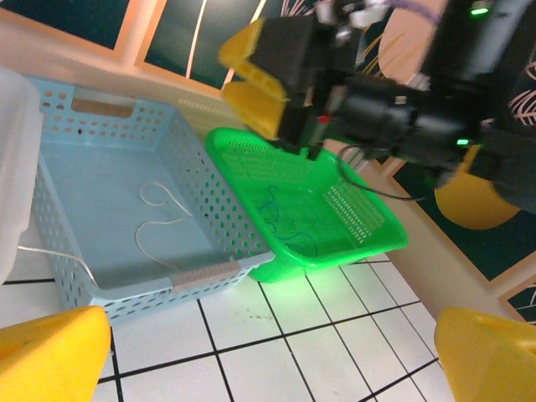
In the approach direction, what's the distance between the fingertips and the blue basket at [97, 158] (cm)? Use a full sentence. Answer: Along where the gripper points, the separation between its tips and the blue basket at [97, 158] is 35.9 centimetres.
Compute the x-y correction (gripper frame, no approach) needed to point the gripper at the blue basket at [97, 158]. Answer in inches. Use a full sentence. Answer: It's 9.2 inches to the left and 2.9 inches down in the gripper's frame.
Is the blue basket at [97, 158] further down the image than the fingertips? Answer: No.
